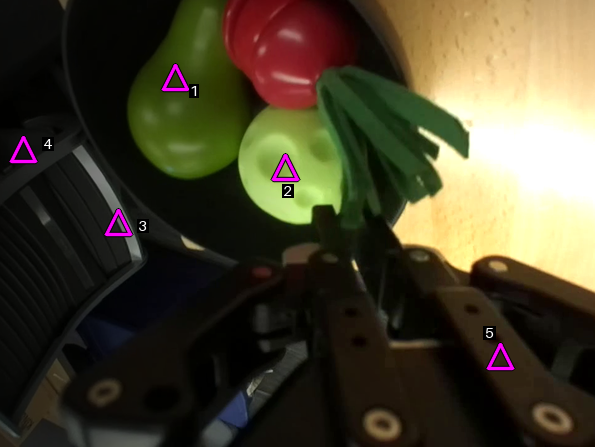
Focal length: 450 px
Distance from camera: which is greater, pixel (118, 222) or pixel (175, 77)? pixel (118, 222)
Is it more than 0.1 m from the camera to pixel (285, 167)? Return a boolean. true
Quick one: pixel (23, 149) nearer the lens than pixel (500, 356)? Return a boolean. false
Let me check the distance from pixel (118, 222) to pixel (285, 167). 1.155 m
